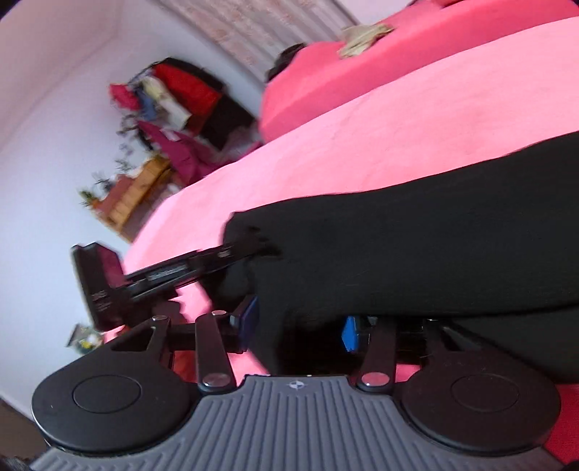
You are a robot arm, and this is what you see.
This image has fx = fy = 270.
### Roughly how far is the spot at (349, 418) from the spot at (84, 309) in the actual scene?
235.5 cm

### Does the camera see the spot at (84, 309) from a shorter distance than the spot at (222, 98)?
yes

### depth from camera for the spot at (492, 137)
15.2 cm

### In terms of distance to the camera, which is greater: the spot at (247, 83) or the spot at (132, 400)?
the spot at (247, 83)

